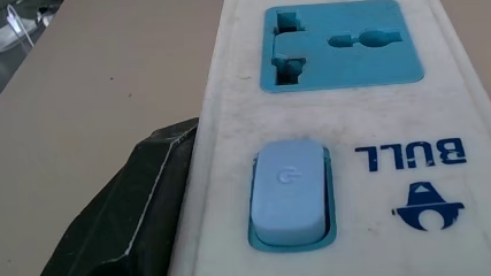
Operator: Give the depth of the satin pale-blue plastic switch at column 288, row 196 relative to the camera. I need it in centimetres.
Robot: approx. 6.5 centimetres
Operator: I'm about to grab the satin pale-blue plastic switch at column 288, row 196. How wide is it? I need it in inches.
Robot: approx. 0.4 inches
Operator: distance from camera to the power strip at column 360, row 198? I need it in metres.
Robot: approx. 0.068 metres
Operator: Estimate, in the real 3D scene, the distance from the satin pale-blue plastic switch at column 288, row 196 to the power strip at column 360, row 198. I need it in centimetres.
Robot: approx. 1.1 centimetres
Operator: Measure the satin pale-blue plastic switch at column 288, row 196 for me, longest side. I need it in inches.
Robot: approx. 0.6 inches
